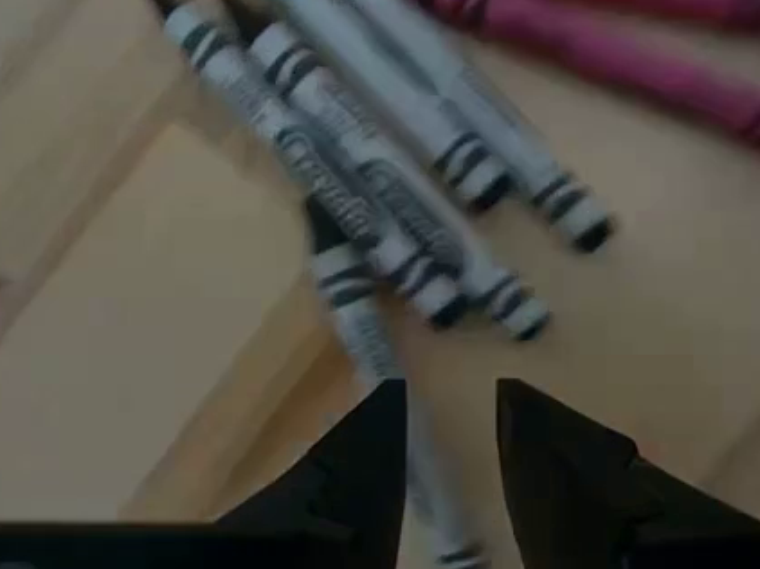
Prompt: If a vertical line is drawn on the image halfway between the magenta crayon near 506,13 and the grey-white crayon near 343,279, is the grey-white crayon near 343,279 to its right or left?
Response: left

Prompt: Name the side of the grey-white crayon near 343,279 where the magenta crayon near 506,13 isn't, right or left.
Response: left

